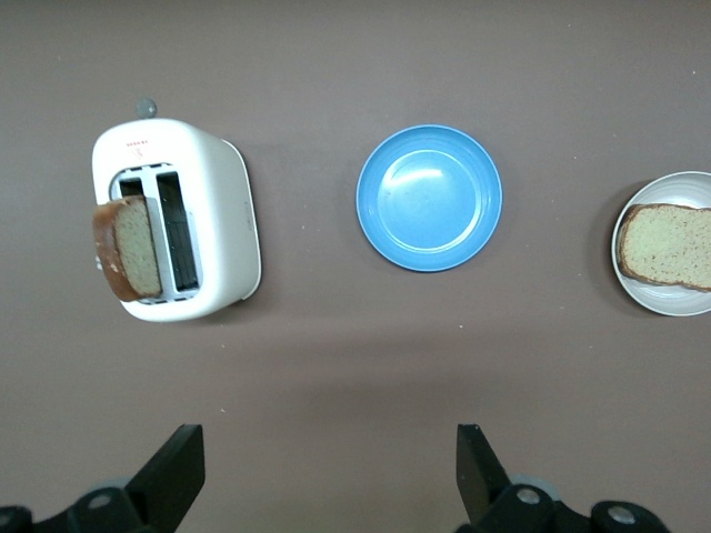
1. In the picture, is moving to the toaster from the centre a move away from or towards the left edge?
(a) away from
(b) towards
b
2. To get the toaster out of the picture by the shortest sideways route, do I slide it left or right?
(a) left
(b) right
a
